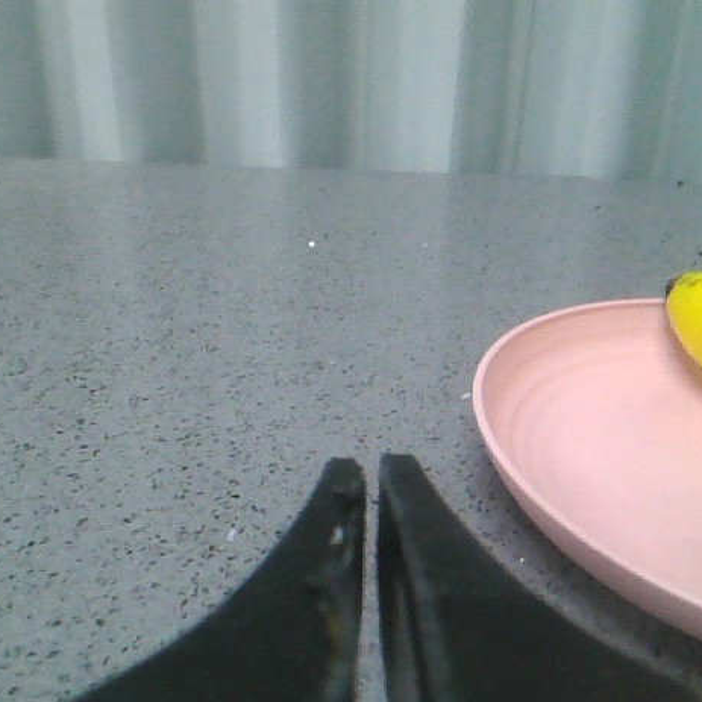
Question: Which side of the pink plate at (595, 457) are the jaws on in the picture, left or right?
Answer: Left.

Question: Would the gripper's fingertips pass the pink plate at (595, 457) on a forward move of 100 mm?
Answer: No.

